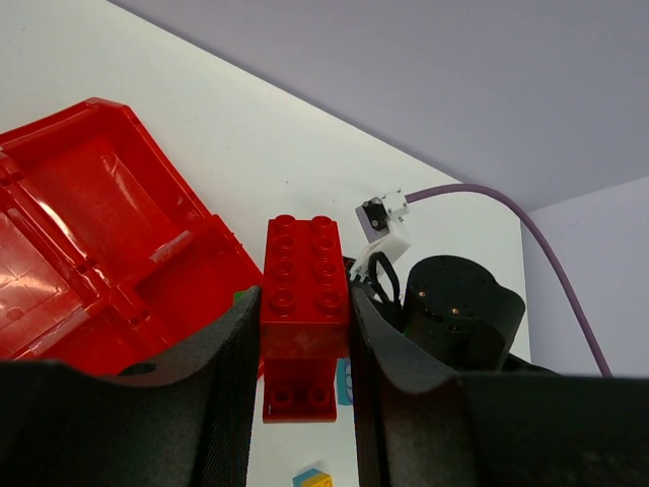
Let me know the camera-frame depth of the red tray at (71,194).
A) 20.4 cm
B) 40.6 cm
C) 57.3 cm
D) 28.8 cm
B) 40.6 cm
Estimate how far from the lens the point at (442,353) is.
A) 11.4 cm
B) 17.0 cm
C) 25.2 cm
C) 25.2 cm
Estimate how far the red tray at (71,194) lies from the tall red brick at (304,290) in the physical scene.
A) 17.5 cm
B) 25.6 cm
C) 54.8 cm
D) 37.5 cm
D) 37.5 cm
